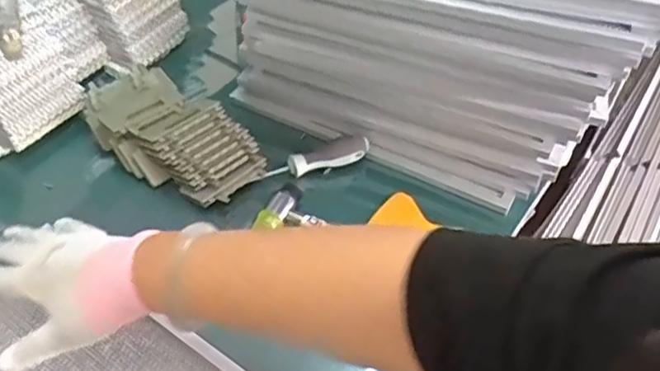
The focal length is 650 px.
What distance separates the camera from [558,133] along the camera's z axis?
1.976 feet

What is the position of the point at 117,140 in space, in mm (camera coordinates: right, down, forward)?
(-215, -46, 662)

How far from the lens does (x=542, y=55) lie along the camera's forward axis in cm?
54.4

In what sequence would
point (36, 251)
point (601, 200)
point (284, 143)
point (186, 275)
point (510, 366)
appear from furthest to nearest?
point (601, 200) > point (284, 143) > point (36, 251) > point (186, 275) > point (510, 366)

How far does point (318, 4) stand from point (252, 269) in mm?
288

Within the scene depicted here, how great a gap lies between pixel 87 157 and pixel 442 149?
388mm

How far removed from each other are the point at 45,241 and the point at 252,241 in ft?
0.68

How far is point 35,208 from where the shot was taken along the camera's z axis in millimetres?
739

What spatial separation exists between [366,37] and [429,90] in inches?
3.15

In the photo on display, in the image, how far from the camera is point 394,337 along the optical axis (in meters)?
0.38

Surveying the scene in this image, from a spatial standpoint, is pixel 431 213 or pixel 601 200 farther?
pixel 601 200

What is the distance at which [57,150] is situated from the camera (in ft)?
2.35

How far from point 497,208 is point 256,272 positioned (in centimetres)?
33.6

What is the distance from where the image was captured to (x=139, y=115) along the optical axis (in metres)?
0.66

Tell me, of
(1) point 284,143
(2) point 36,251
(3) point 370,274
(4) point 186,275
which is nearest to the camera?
(3) point 370,274

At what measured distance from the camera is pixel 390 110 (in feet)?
2.18

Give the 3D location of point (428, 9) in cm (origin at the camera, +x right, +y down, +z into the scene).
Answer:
(8.0, -14.3, 53.2)

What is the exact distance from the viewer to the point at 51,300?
18.75 inches

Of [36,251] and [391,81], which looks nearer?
[36,251]

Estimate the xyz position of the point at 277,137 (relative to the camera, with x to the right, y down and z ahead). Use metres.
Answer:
(-0.060, -0.056, 0.753)

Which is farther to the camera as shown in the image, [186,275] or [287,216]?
[287,216]

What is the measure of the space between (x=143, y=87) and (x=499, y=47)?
1.270ft

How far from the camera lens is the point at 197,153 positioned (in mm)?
641
